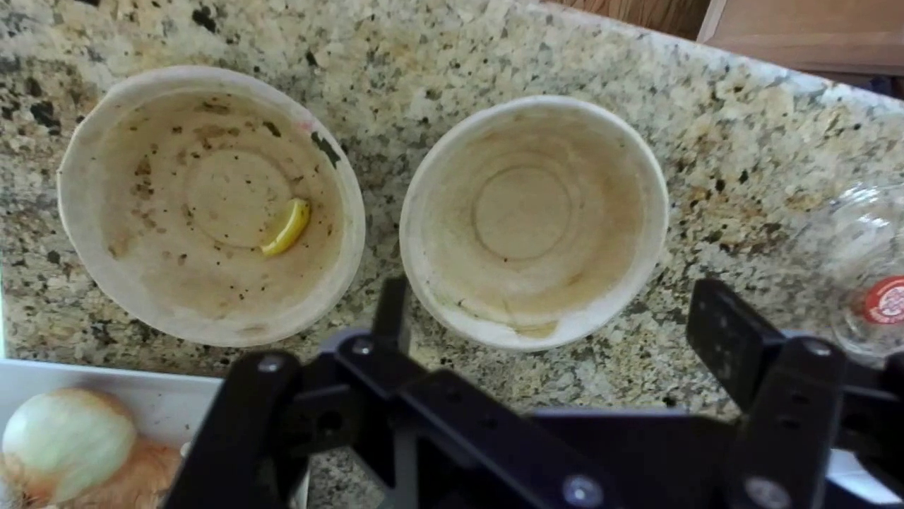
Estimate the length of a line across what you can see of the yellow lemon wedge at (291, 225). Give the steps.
Physical size ≈ 5.4 cm
Endpoints: (271, 256), (307, 201)
Size in pixels = sqrt((307 - 271)^2 + (256 - 201)^2) = 66 px
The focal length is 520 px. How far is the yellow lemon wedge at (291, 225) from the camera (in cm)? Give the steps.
Distance = focal length * physical size / size in pixels = 520 * 5.4 / 66 = 42.5 cm
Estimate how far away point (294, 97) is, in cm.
39.9
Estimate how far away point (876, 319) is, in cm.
50.4
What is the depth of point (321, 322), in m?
0.472
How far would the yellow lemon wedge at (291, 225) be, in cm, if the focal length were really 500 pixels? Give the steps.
Distance = focal length * physical size / size in pixels = 500 * 5.4 / 66 = 40.9 cm
